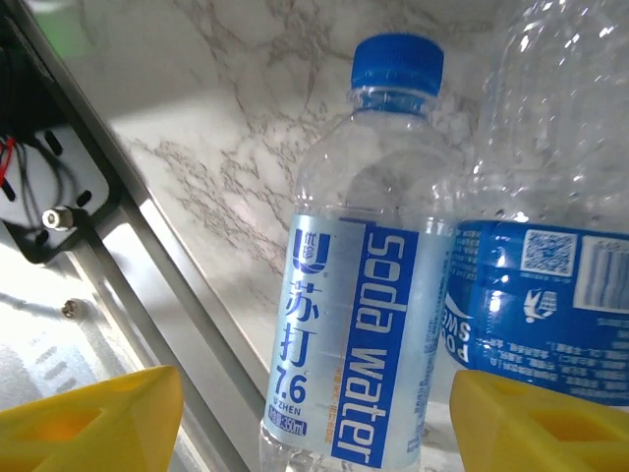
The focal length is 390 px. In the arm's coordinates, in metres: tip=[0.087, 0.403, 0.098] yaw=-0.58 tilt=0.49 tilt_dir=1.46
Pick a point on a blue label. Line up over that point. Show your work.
Blue label: at (538, 297)
Going straight down, the gripper lands at: (338, 354)
Gap right in the picture ≈ 0.055 m
Gap up in the picture ≈ 0.020 m
Picture right, in the arm's axes = (cos(yaw), sin(yaw)) = (cos(-0.58), sin(-0.58)) = (0.836, -0.548)
Picture up, in the arm's axes = (-sin(yaw), cos(yaw)) = (0.548, 0.836)
Move = gap right · picture right + gap up · picture up = 0.055 · (0.836, -0.548) + 0.020 · (0.548, 0.836) = (0.057, -0.013) m
Goal = tip + move = (0.087, 0.403) + (0.057, -0.013) = (0.144, 0.390) m
Length of the move = √(0.057² + (-0.013)²) = 0.058 m
Lined up before moving (within 0.02 m)? 0.058 ≥ 0.02, so no
